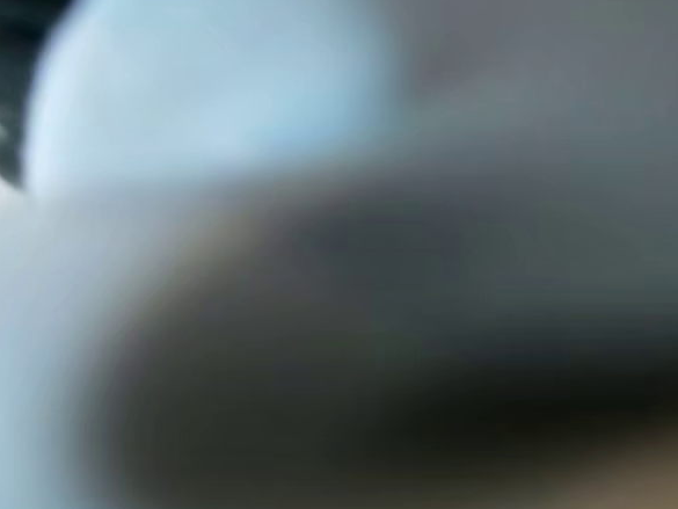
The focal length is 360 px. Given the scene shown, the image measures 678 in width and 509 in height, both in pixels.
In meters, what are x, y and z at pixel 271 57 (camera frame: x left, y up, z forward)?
(0.011, 0.033, 0.064)

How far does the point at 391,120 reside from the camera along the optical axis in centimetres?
6.3

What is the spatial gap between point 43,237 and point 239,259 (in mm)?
35

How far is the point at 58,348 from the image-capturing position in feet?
0.153

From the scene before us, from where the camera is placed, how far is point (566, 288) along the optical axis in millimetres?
51

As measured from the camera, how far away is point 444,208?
0.057 m

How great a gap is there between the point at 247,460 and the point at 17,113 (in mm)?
72

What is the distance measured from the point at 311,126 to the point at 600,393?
0.190 ft

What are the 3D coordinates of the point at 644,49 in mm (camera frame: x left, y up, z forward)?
(-41, 27, 50)

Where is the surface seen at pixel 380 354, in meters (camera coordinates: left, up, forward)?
(-0.006, -0.014, 0.051)

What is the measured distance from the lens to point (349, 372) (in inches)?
1.98

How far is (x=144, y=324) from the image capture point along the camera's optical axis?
54 millimetres

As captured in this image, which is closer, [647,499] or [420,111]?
[647,499]

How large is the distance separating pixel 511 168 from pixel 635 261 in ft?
0.068

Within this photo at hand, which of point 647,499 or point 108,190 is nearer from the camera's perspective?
point 647,499

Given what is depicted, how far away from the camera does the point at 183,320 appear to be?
0.054 m

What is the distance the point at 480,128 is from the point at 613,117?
18 mm

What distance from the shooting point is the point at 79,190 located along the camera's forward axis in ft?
0.209

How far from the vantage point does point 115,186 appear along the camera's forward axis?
0.058 metres

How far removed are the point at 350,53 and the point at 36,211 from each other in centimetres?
6.0
